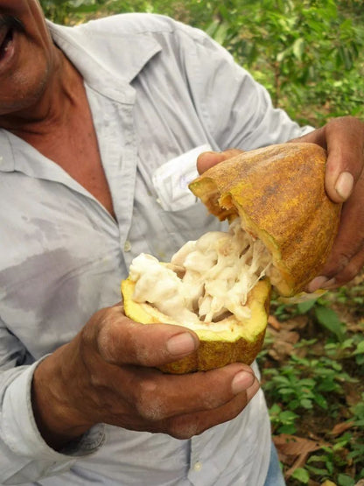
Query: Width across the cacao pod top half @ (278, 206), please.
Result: Around 0.094 m.
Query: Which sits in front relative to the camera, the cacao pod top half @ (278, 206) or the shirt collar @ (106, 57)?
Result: The cacao pod top half.
